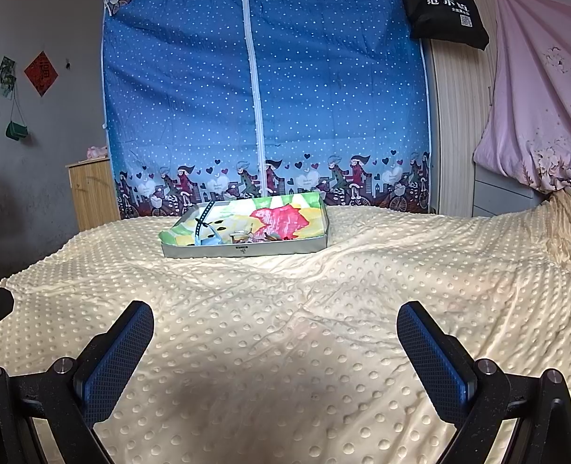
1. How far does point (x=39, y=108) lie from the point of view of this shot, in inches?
65 inches
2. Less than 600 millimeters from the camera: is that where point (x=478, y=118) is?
no
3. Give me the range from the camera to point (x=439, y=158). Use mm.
1228 millimeters
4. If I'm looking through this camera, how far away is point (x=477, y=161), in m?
1.15 meters
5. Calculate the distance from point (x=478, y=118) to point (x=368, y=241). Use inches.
45 inches
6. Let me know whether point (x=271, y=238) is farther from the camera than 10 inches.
yes
